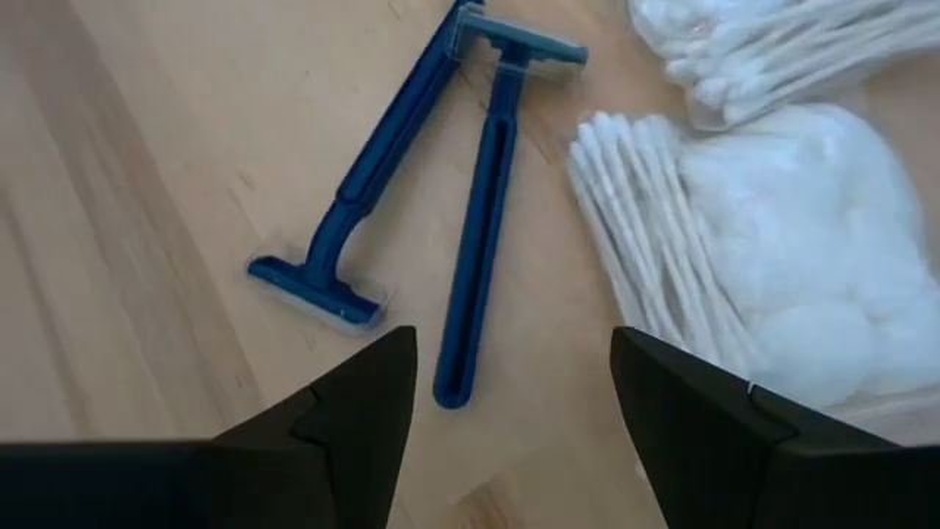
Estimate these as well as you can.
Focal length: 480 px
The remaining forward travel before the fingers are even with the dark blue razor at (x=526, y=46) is 2.4 inches.
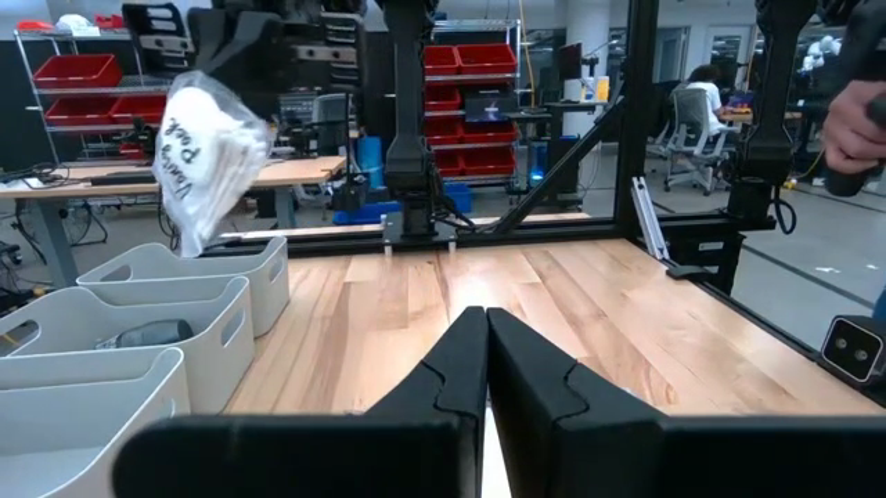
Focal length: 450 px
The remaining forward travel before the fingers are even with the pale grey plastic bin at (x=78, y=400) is 6.9 inches.
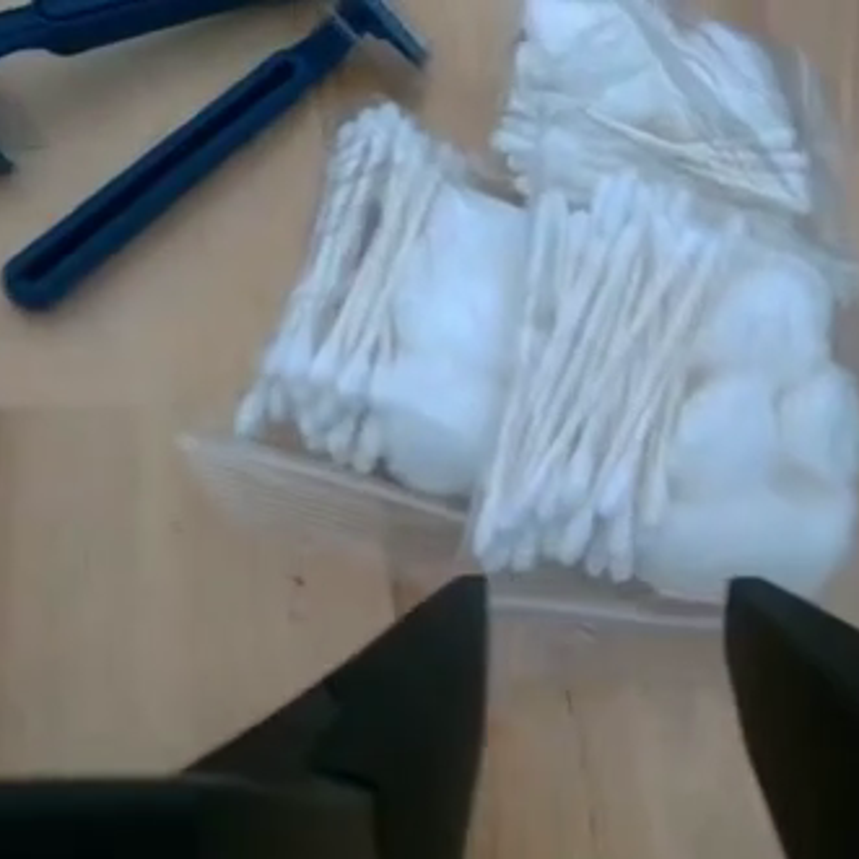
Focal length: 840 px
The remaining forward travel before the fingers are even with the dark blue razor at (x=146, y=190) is 3.6 inches.
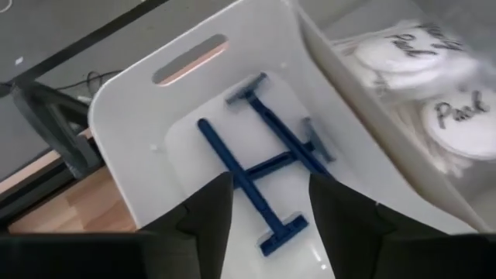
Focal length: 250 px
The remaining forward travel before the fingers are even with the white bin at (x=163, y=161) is 3.7 inches.
